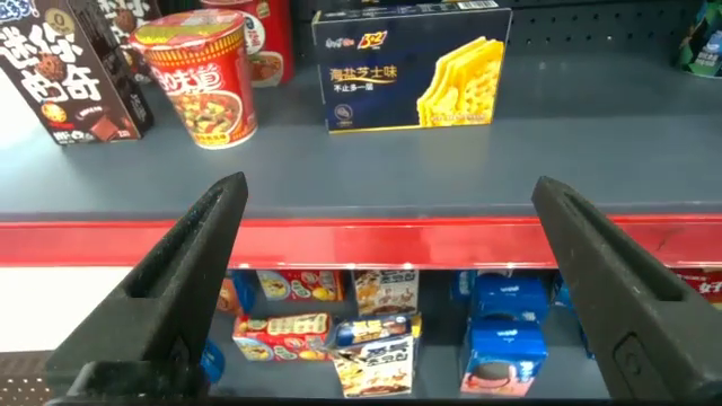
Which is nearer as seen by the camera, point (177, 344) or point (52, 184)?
point (177, 344)

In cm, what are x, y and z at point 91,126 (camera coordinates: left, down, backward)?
(24.9, -6.9, -33.4)

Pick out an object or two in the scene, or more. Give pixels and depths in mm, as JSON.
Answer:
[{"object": "navy cracker box", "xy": [412, 68], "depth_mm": 302}, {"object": "brown box", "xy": [73, 73], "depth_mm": 303}, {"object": "red noodle cup", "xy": [199, 73], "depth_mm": 278}]

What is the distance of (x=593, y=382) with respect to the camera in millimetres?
537

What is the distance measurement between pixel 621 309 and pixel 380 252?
0.626 feet

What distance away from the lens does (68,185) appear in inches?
11.93

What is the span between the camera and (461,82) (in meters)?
0.312

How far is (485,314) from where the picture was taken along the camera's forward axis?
0.512m

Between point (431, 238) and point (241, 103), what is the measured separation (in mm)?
193

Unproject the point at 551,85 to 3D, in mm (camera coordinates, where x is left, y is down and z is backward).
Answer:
(-194, -124, -392)

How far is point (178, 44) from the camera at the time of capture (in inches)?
10.24

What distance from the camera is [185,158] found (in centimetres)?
32.3

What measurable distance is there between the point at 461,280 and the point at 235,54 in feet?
1.566

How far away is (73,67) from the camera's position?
0.300 metres

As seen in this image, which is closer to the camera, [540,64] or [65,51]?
[65,51]

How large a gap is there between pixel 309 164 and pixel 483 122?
0.162 meters

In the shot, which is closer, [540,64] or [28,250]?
[28,250]

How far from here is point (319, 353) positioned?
1.802ft
